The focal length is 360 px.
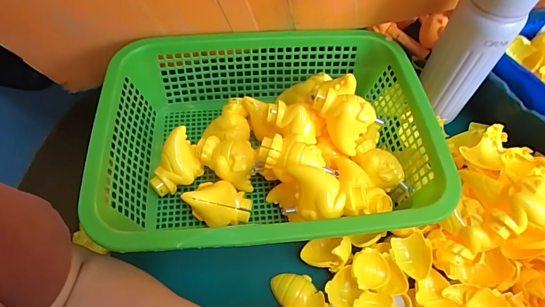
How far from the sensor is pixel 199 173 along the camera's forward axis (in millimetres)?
418

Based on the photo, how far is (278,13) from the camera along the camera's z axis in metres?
0.587

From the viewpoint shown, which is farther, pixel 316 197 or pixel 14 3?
pixel 14 3

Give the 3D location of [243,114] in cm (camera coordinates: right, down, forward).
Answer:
(-3.5, -4.7, 44.3)

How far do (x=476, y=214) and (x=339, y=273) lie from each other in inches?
5.74

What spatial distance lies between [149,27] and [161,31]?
0.016 meters

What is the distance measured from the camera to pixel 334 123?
387mm

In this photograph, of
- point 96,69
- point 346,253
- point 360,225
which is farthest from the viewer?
point 96,69

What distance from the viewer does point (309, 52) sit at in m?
0.462

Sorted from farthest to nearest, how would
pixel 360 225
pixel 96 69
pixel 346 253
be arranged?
pixel 96 69 → pixel 346 253 → pixel 360 225

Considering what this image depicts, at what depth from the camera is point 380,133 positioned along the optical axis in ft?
1.465

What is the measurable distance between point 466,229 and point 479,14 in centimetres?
20.9

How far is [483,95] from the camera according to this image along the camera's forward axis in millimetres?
464

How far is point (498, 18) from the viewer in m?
0.345

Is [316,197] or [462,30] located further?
[462,30]

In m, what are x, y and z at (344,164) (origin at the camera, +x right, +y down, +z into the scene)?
(0.079, 0.012, 0.396)

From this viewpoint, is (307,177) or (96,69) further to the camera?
(96,69)

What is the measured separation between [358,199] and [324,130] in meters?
0.113

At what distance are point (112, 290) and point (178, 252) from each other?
0.295 ft

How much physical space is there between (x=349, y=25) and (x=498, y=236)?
11.47 inches

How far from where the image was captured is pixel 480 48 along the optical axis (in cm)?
37.3

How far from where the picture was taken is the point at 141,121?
437mm

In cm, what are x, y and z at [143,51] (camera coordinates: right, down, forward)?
(-15.4, -12.1, 43.0)
